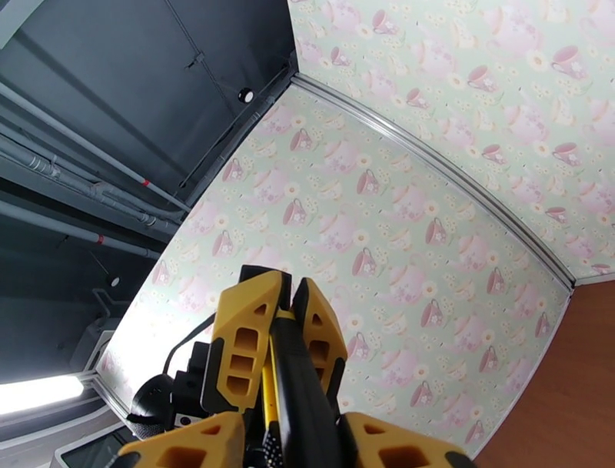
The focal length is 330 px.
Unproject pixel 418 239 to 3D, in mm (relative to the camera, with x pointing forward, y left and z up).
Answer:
(725, -285, 41)

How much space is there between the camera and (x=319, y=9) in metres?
0.509

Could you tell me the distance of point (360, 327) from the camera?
28.21 inches

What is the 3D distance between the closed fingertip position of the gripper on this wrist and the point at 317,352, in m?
0.056

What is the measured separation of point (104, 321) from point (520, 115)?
3975 millimetres

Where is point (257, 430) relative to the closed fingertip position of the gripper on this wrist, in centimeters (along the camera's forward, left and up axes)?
(6.1, 2.3, -4.1)

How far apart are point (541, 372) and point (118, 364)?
111.4cm

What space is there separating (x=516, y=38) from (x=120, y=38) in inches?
95.92

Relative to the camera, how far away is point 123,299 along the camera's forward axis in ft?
11.636

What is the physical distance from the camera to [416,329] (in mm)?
695

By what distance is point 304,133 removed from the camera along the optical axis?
810 millimetres

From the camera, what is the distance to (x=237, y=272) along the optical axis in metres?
0.780

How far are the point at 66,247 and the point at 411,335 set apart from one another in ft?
9.535

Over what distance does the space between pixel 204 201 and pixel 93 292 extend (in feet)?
9.777

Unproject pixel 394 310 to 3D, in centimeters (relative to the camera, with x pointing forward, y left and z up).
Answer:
(71.1, -22.2, -12.1)

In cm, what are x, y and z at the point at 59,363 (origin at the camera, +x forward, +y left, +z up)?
(288.6, 285.1, -127.3)

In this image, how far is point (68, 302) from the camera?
268.1 cm

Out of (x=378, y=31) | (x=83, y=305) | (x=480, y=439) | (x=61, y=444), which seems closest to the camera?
(x=378, y=31)

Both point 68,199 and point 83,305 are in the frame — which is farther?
point 83,305

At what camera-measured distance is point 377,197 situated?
29.71 inches

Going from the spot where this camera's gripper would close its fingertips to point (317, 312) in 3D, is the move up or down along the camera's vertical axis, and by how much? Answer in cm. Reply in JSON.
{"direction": "up", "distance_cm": 2.5}

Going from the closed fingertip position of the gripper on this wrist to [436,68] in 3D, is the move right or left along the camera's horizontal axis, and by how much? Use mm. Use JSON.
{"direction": "right", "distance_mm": 253}

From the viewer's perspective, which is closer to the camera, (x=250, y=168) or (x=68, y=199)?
(x=250, y=168)

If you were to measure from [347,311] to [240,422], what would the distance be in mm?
663

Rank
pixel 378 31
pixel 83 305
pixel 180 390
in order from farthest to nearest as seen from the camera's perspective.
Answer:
pixel 83 305, pixel 378 31, pixel 180 390

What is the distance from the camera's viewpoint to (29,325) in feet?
7.407
